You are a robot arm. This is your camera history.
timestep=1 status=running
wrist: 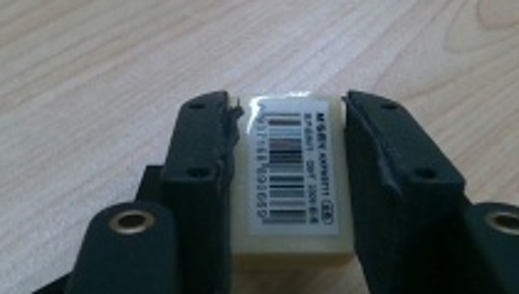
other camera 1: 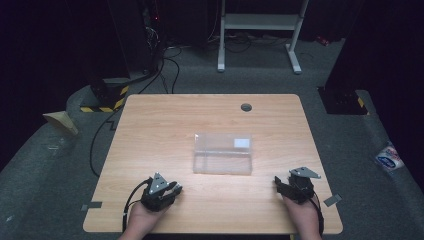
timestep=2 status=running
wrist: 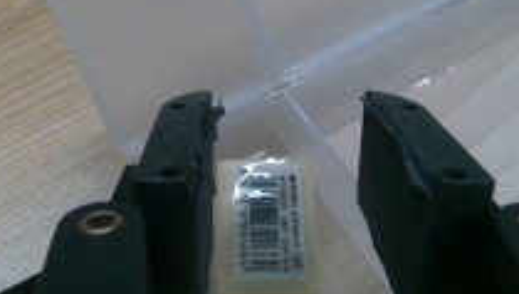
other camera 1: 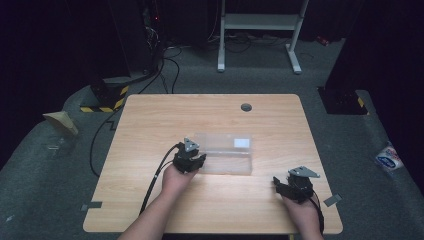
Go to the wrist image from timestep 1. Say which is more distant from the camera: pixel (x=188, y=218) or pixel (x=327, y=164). pixel (x=327, y=164)
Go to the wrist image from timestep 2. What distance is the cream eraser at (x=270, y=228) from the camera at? 12.4 centimeters
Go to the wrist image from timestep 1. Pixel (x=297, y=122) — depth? 10.5 centimeters
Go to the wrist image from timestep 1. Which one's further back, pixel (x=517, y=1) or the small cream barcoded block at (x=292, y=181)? pixel (x=517, y=1)
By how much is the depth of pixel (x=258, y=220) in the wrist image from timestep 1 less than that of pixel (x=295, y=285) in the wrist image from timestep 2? 2.6 centimeters
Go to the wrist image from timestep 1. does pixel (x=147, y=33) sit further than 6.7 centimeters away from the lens yes
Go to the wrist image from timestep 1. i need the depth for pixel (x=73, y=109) 13.3 centimeters
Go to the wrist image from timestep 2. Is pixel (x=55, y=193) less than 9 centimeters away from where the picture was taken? no
